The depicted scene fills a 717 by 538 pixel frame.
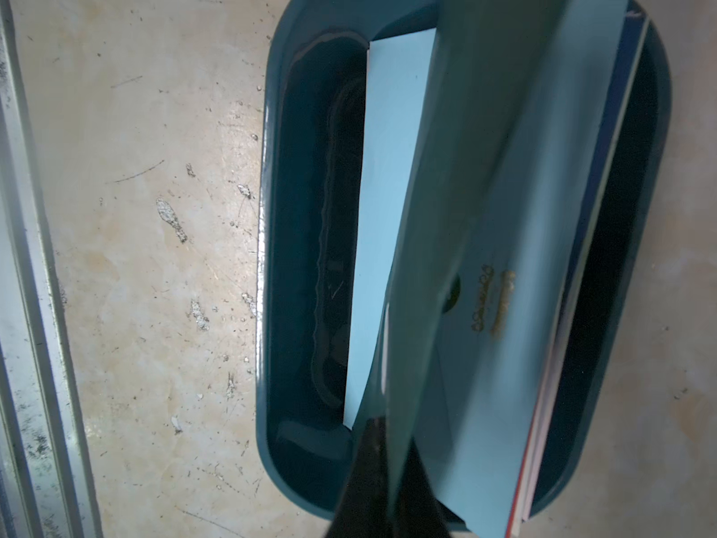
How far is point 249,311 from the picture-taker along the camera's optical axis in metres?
0.211

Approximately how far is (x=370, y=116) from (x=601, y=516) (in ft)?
1.106

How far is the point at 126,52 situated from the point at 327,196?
0.138 meters

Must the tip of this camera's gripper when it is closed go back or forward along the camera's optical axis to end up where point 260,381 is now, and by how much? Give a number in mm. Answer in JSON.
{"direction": "forward", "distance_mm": 55}

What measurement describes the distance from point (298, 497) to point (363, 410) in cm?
8.0

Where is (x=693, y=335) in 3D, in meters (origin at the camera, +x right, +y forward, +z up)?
(0.242, 0.204, -0.045)

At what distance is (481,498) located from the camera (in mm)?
142

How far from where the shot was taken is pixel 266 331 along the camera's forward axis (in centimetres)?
14.6

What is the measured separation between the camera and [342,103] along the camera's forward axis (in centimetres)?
17.1

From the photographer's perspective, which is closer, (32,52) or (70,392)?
(32,52)

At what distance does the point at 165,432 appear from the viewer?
0.235 m

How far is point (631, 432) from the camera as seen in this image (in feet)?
0.728

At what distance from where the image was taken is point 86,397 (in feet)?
0.757

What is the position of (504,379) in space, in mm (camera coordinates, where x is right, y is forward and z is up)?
(61, 123, -43)

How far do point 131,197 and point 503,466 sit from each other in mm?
251

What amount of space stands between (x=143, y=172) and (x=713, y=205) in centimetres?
36.8

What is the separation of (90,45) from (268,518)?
12.75 inches

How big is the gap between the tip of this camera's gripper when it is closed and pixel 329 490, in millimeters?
29

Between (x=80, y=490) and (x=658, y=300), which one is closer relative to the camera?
(x=658, y=300)

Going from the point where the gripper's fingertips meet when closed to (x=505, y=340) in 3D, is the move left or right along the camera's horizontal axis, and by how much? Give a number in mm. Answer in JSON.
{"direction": "right", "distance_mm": 54}

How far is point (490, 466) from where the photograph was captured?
0.445ft

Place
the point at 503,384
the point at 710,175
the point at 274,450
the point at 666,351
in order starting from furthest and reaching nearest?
the point at 666,351
the point at 710,175
the point at 274,450
the point at 503,384

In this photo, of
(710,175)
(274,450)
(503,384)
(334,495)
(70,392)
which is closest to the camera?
(334,495)

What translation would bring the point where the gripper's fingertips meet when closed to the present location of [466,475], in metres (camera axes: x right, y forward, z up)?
(0.045, 0.046, -0.043)

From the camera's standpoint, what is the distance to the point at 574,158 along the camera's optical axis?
0.100 metres

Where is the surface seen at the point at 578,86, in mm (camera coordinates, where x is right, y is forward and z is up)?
(75, 97, 58)

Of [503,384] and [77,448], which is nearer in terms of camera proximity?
[503,384]
